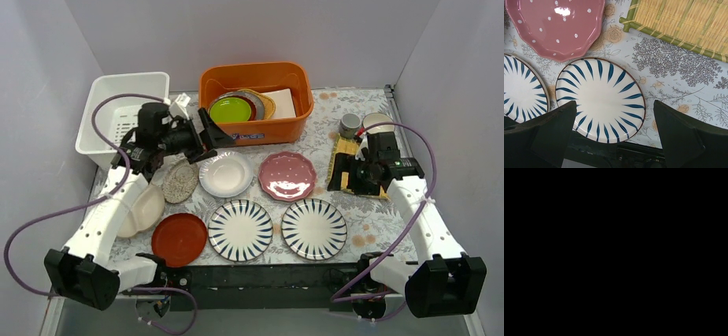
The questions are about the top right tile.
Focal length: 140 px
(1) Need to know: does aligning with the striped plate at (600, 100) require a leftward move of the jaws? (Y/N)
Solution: Y.
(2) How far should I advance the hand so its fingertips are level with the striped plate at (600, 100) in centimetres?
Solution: Roughly 8.4 centimetres.
